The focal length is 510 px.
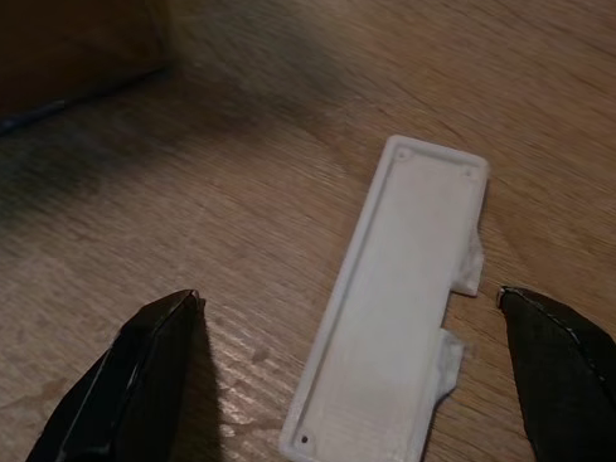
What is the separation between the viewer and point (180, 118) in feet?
0.430

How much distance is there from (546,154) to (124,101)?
109mm

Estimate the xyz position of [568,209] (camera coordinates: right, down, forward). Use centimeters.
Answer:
(6.2, -0.5, 12.1)

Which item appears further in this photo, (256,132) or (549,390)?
(256,132)

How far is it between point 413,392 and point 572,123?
83 mm

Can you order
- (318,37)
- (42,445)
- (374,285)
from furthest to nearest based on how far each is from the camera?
(318,37)
(374,285)
(42,445)

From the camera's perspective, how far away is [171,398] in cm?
8.5

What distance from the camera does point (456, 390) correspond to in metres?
0.104

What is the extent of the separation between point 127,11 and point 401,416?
0.364 ft

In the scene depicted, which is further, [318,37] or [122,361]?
[318,37]

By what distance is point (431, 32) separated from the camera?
0.145 meters

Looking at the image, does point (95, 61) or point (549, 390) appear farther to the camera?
point (95, 61)

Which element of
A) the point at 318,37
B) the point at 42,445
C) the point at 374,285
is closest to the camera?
the point at 42,445

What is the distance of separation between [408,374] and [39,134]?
10.7 cm

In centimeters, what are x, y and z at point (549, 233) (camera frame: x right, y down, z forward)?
(5.7, 0.1, 11.8)

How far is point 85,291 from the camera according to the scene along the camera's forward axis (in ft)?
0.368

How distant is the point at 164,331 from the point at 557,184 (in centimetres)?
9.7

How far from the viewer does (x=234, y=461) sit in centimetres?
9.8

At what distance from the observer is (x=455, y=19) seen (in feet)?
0.481

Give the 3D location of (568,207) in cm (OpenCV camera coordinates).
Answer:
(6.2, -0.6, 12.1)

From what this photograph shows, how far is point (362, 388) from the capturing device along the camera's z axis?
0.318 feet

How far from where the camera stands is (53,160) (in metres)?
0.126

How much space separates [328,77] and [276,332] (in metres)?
0.070
